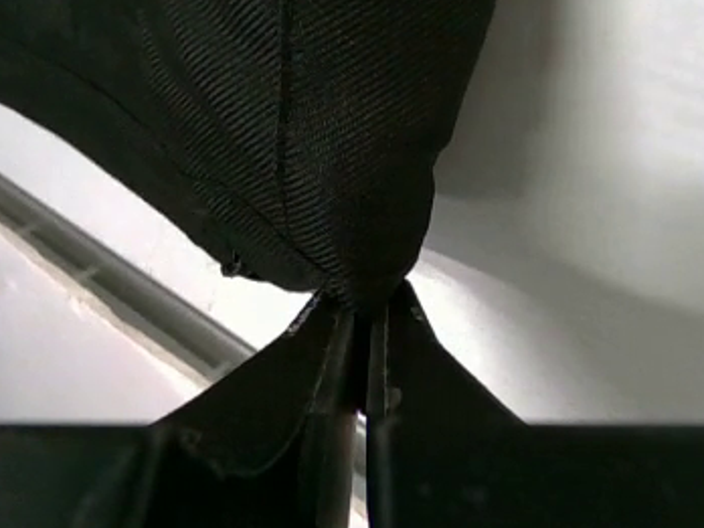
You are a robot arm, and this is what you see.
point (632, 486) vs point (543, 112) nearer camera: point (632, 486)
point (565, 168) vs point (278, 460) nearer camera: point (278, 460)
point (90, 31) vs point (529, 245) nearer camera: point (529, 245)
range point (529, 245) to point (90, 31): 128 mm
